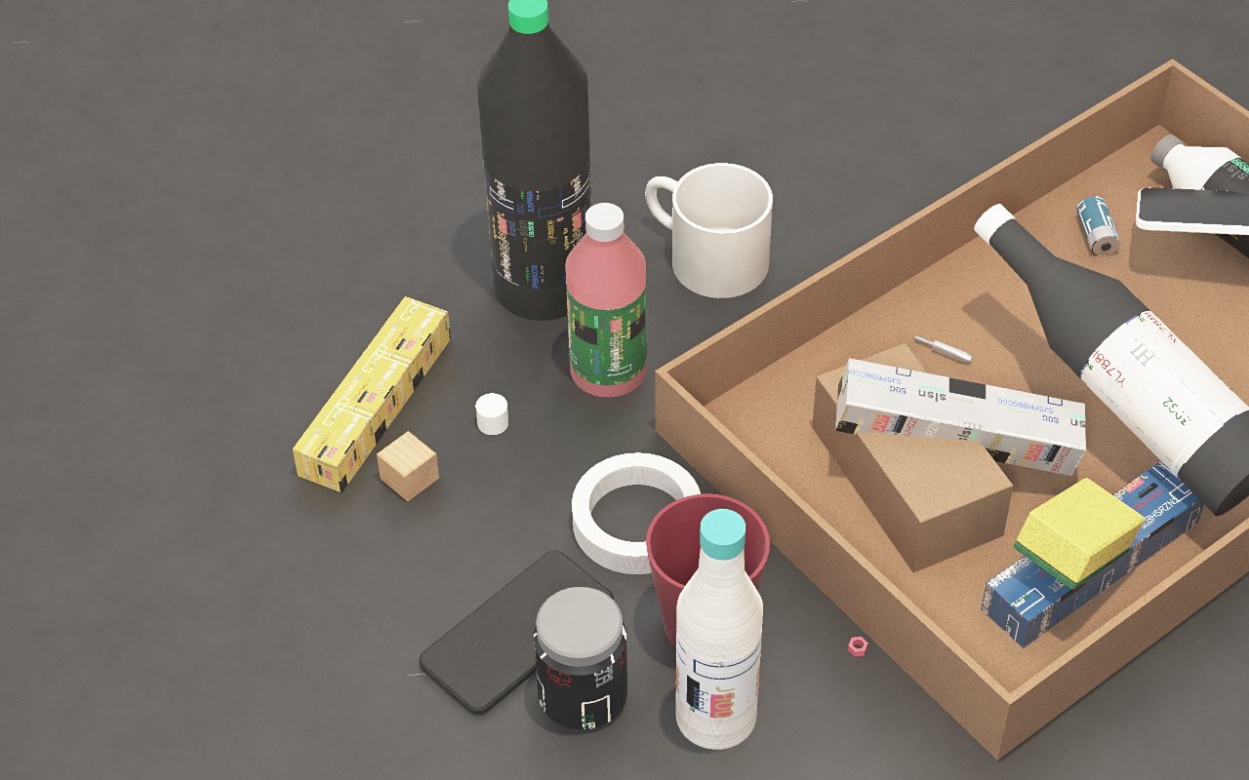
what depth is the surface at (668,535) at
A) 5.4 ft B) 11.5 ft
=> A
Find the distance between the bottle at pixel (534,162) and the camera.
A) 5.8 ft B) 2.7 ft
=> A
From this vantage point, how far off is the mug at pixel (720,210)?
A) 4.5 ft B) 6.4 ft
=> B
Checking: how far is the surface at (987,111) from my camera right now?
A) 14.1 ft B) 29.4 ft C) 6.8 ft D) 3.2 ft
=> C
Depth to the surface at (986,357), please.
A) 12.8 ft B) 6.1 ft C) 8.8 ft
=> B
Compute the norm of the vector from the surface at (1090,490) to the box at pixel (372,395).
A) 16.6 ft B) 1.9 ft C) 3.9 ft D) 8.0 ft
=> B
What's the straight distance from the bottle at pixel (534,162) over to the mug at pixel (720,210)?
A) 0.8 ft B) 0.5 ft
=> A
